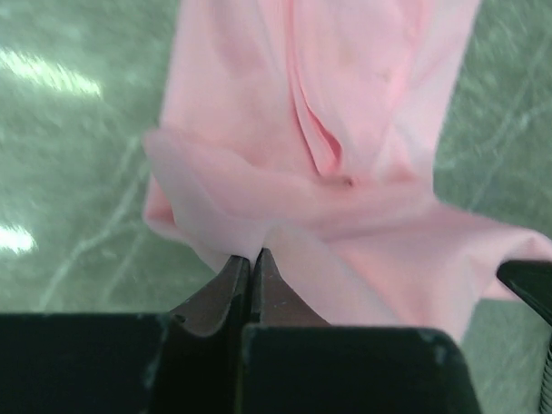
Input: What's the range from the camera to the spot at (113, 220)?
1: 8.7 in
2: 5.2 in
Output: 1
Input: How far back from the spot at (340, 276) is the spot at (259, 191) along the optical axis?
1: 1.4 in
2: 0.4 in
3: 2.7 in
4: 0.7 in
Output: 1
Input: Along the viewing direction, how far away is the spot at (150, 287)?
1: 4.7 in
2: 2.3 in
3: 9.4 in
4: 19.1 in
Output: 3
Input: Determine the distance from the spot at (113, 220) to the spot at (434, 127).
1: 21.2 in
2: 10.9 in
Output: 2
Input: How far away from the viewer does the spot at (540, 402) sit?
1: 21.3 in
2: 78.4 in
3: 40.9 in
Output: 1
Input: Need depth of the spot at (3, 85) from the camera.
1: 15.6 in
2: 10.6 in
3: 7.3 in
4: 22.9 in
Output: 3
Input: How far is the spot at (434, 127) from where the picture was taken?
1: 26.0 in
2: 6.2 in
3: 12.7 in
4: 3.0 in
Output: 3
